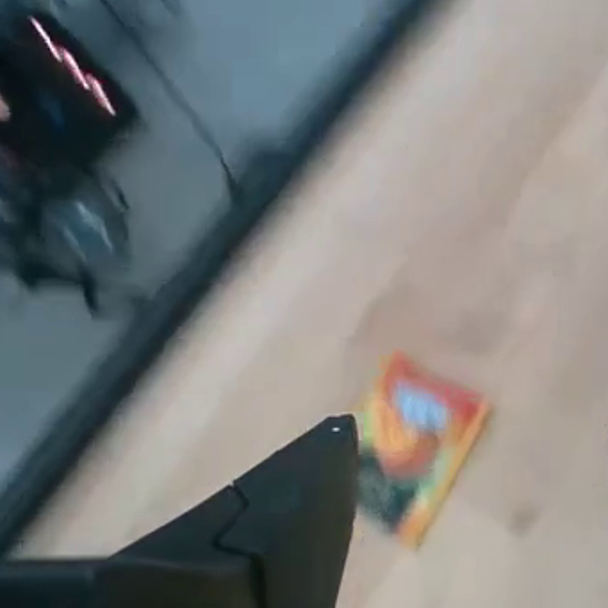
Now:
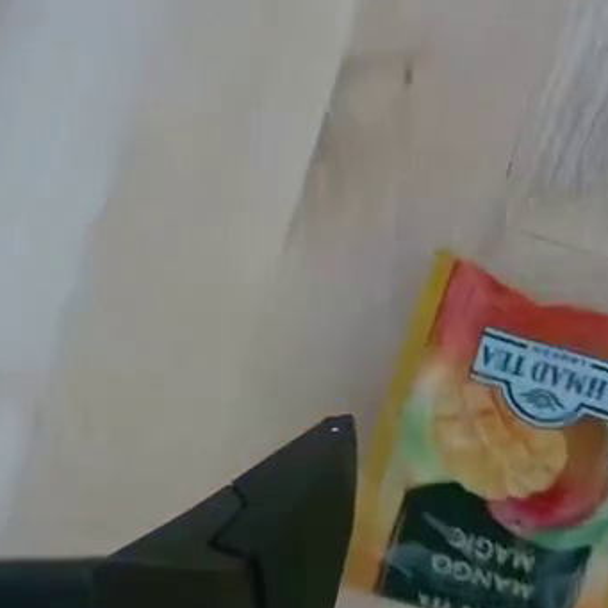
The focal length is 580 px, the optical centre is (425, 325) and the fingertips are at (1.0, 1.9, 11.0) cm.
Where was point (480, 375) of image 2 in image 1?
[392, 402]
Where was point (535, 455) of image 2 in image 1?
[405, 441]
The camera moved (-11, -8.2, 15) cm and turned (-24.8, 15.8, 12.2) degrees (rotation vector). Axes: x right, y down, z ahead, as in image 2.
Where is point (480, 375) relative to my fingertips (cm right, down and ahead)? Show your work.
Match in image 1: (392, 402)
Lens distortion: small
Corrected for the turn = (392, 402) rotated by (24.8, -15.8, -12.2) degrees = (209, 167)
Shift in x = 209 − 480 = -271 px
Pixels from centre = 209 − 425 = -216 px
Depth = (focal length × move right − pixels from centre × move ahead) ÷ shift = (580 × (-11) − (-216) × 15) ÷ (-271) = (-6380 − (-3240)) ÷ (-271) = -3140 ÷ (-271) = 11.6 cm
Right of the camera = (x − centre x) × depth ÷ focal length = (480 − 425) × 11.6 ÷ 580 = 1.1 cm
Down from the camera = (y − centre y) × depth ÷ focal length = (375 − 325) × 11.6 ÷ 580 = 1.0 cm
From the fingertips = (right, down, depth) − fingertips = (1.1, 1.0, 11.6) − (1.0, 1.9, 11.0) = (0.1, -0.9, 0.6) cm
Between the fingers? maybe
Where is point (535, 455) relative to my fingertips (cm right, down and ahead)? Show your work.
Match in image 1: (405, 441)
Lens distortion: small
Corrected for the turn = (405, 441) rotated by (24.8, -15.8, -12.2) degrees = (236, 206)
Shift in x = 236 − 535 = -299 px
Pixels from centre = 236 − 425 = -189 px
Depth = (focal length × move right − pixels from centre × move ahead) ÷ shift = (580 × (-11) − (-189) × 15) ÷ (-299) = (-6380 − (-2835)) ÷ (-299) = -3545 ÷ (-299) = 11.9 cm
Right of the camera = (x − centre x) × depth ÷ focal length = (535 − 425) × 11.9 ÷ 580 = 2.3 cm
Down from the camera = (y − centre y) × depth ÷ focal length = (455 − 325) × 11.9 ÷ 580 = 2.7 cm
From the fingertips = (right, down, depth) − fingertips = (2.3, 2.7, 11.9) − (1.0, 1.9, 11.0) = (1.3, 0.8, 0.9) cm
Between the fingers? maybe
